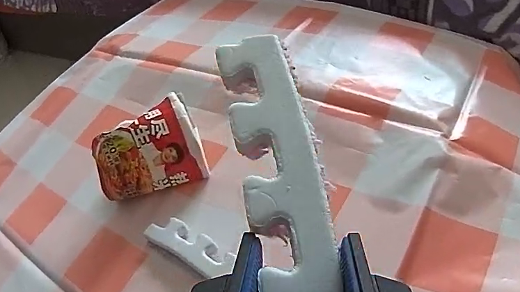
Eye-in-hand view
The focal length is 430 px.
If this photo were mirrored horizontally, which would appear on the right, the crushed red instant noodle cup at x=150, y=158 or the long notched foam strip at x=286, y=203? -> the crushed red instant noodle cup
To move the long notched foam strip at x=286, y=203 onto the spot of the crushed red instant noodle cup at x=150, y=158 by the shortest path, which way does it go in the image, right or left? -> left
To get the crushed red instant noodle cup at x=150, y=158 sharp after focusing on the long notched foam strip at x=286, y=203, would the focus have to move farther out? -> yes
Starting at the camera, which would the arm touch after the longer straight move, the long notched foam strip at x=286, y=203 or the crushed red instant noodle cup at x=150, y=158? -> the crushed red instant noodle cup
